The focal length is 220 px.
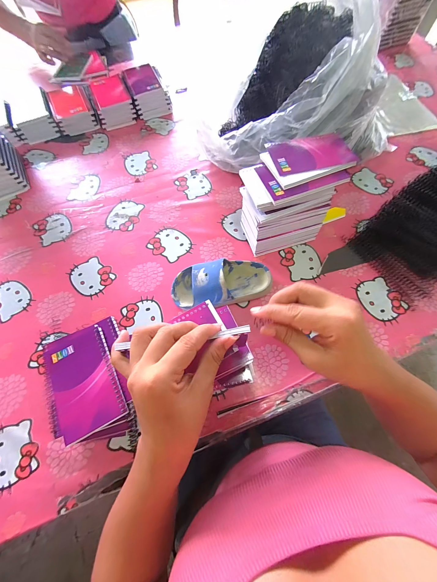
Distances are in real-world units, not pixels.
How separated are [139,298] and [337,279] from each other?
37.0 cm

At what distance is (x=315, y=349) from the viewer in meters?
0.203

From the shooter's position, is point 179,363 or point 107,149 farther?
point 107,149

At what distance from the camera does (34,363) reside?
1.240ft

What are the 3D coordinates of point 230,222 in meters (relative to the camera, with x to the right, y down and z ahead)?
(0.026, -0.146, 0.478)

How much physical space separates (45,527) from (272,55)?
1853 mm

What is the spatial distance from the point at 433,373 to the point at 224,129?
1.484 m

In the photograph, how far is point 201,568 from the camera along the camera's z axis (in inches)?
6.65

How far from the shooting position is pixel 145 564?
0.201 meters

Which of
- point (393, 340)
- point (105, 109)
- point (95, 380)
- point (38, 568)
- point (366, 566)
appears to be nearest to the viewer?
point (366, 566)

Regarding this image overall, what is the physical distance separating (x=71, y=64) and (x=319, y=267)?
1.012 meters

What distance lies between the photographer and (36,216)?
1.626 feet

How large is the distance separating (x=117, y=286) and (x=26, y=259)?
0.674ft

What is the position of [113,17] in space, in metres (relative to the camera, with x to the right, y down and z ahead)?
(-0.359, -0.936, 0.769)

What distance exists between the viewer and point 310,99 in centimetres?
38.0

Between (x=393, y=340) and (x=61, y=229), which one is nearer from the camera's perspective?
(x=393, y=340)

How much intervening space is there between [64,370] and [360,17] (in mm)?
719

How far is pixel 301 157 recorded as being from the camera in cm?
35.5

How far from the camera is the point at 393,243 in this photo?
423mm

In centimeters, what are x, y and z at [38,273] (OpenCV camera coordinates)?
(-35.6, -3.4, 44.3)

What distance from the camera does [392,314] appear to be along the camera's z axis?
388 millimetres

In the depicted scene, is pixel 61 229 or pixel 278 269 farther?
pixel 61 229

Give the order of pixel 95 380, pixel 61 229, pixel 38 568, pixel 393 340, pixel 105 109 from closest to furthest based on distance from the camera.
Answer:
pixel 95 380 < pixel 393 340 < pixel 61 229 < pixel 105 109 < pixel 38 568
